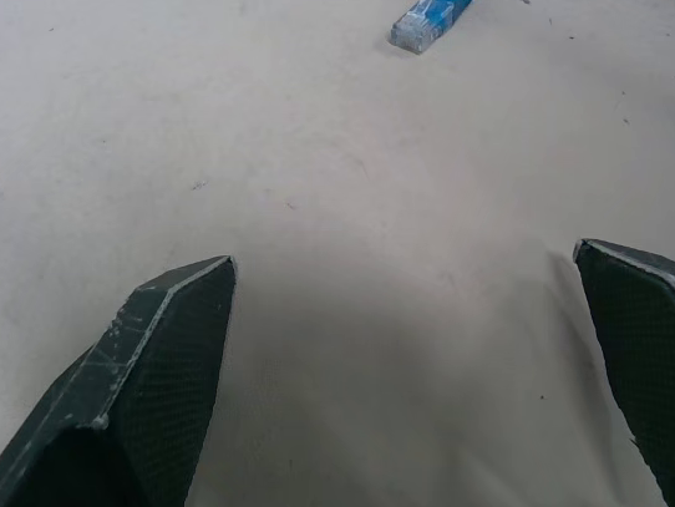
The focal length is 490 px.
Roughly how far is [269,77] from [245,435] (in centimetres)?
10.1

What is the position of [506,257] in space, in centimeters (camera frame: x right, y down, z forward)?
(3.8, 0.1, 10.9)

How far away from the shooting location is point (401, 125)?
133 millimetres

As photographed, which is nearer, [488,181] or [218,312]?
[218,312]

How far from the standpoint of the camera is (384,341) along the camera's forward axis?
99 mm

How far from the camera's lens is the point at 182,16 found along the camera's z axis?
0.16 metres

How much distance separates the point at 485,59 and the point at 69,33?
5.19 inches

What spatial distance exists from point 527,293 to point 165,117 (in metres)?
0.10

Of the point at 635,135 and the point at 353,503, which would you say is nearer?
the point at 353,503

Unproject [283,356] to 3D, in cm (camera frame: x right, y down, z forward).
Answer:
(-1.1, 2.0, 9.7)

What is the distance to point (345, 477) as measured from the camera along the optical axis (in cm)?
8.6

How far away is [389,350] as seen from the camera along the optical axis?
0.322 ft

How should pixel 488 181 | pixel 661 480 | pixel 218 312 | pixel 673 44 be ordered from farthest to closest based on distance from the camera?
pixel 673 44
pixel 488 181
pixel 218 312
pixel 661 480

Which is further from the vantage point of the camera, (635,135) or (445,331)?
(635,135)

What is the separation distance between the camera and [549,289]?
10.5 cm

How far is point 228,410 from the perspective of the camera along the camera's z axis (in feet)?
0.30

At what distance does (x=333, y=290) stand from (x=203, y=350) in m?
0.03

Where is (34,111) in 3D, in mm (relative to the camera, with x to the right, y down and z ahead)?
(-84, -39, 137)

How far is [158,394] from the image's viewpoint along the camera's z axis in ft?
0.22

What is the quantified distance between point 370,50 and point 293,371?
0.10 meters

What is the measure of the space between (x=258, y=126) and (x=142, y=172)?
0.105 feet

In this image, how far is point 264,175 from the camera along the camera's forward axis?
124 mm

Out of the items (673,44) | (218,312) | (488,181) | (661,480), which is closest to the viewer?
(661,480)
